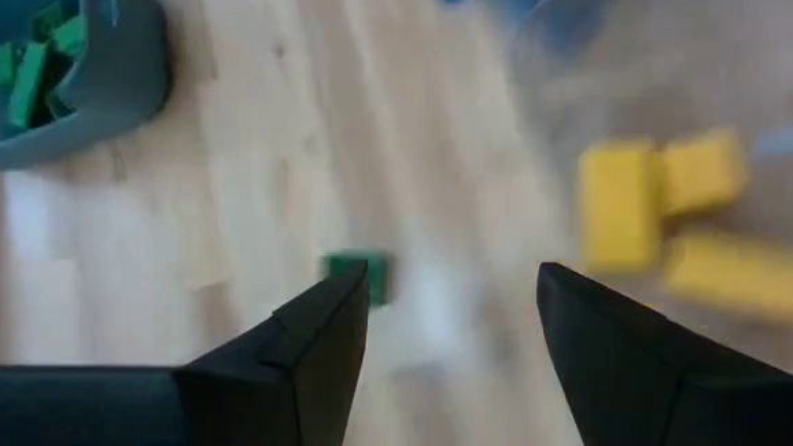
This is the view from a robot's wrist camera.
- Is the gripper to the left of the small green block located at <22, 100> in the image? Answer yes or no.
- No
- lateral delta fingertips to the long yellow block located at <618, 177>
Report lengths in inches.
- Right: 3.6 in
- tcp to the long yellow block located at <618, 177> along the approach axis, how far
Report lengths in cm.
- ~11.9 cm
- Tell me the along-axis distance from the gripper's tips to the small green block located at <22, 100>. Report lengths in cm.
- ~23.7 cm
